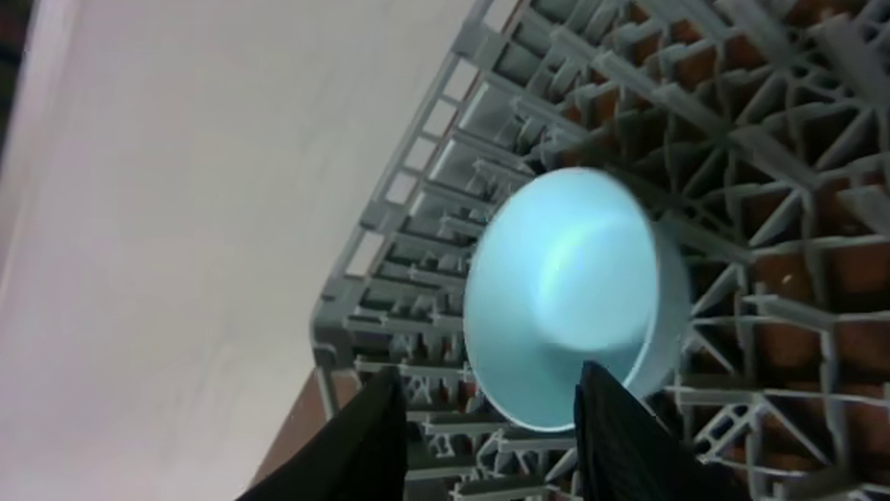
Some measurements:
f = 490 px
**Question:** Please report the left/right offset of the bowl at pixel [570, 296] from the gripper. (Unit: centimetres) Answer in JSON. Positive means left.
**Answer:** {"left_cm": -4.8}

**Question:** How far ahead of the fingertips, along the gripper's axis, is the bowl at pixel [570, 296]? (Unit: centimetres) Answer in JSON.
**Answer:** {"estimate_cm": 16.0}

